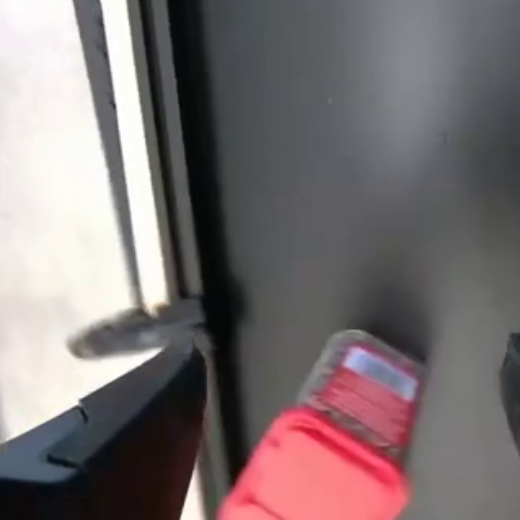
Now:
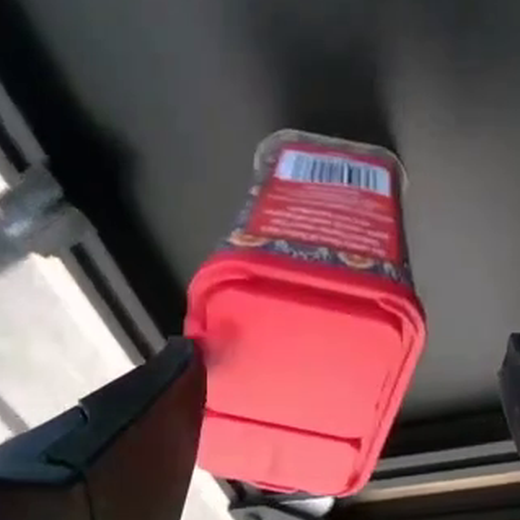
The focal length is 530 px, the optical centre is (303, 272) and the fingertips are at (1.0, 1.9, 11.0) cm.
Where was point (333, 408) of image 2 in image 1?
out of view
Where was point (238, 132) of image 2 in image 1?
[324, 315]
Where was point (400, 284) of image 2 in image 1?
[398, 461]
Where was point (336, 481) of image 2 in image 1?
out of view
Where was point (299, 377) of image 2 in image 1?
[317, 500]
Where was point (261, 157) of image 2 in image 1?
[336, 342]
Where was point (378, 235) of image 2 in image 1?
[396, 427]
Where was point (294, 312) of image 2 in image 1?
[332, 459]
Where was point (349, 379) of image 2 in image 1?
[347, 512]
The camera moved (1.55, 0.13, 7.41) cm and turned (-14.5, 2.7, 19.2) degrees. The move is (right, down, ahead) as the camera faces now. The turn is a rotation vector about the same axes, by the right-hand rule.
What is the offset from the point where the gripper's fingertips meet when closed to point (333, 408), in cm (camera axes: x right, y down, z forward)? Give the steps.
Match in image 1: out of view, so can't triangulate
Depth ~ 11.0 cm
Right of the camera = (x - centre x) * depth / focal length = (333 - 303) * 11.0 / 530 = 0.6 cm
Down from the camera = (y - centre y) * depth / focal length = (408 - 272) * 11.0 / 530 = 2.8 cm
From the fingertips = (right, down, depth) - fingertips = (0.6, 2.8, 11.0) - (1.0, 1.9, 11.0) = (-0.4, 0.9, 0.0) cm
Between the fingers? yes
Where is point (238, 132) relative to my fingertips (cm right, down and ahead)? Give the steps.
Match in image 1: (324, 315)
Lens distortion: small
Corrected for the turn = (324, 315) rotated by (14.5, -2.7, -19.2) degrees = (290, 177)
Parallax in x = 290 - 238 = 52 px
Pixels from centre = 290 - 303 = -13 px
Depth = (focal length * move right - pixels from centre * move ahead) / parallax = (530 * 1.55 - (-13) * 7.41) / 52 = (821.5 - (-96.33)) / 52 = 917.83 / 52 = 17.7 cm
Right of the camera = (x - centre x) * depth / focal length = (238 - 303) * 17.7 / 530 = -2.2 cm
Down from the camera = (y - centre y) * depth / focal length = (132 - 272) * 17.7 / 530 = -4.7 cm
From the fingertips = (right, down, depth) - fingertips = (-2.2, -4.7, 17.7) - (1.0, 1.9, 11.0) = (-3.2, -6.6, 6.7) cm
Between the fingers? no
